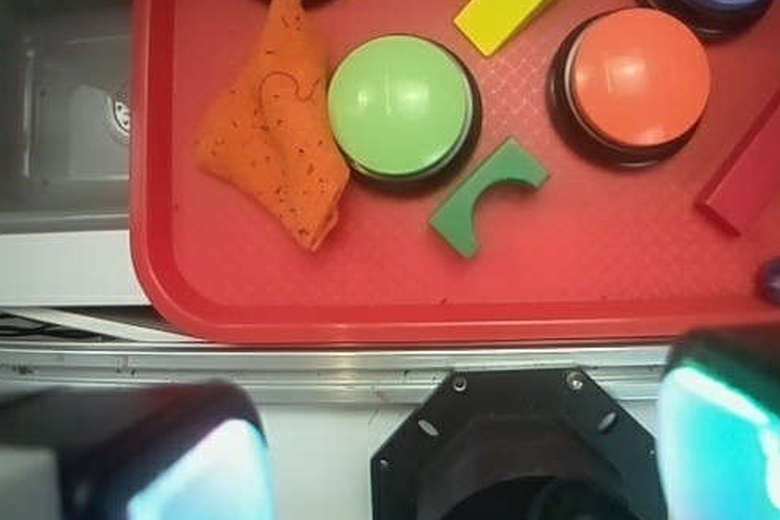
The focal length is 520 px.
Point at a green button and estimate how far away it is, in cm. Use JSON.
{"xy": [401, 101], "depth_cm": 25.5}
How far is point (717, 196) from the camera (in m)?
0.28
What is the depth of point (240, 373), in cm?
28.1
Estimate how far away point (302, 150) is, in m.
0.25
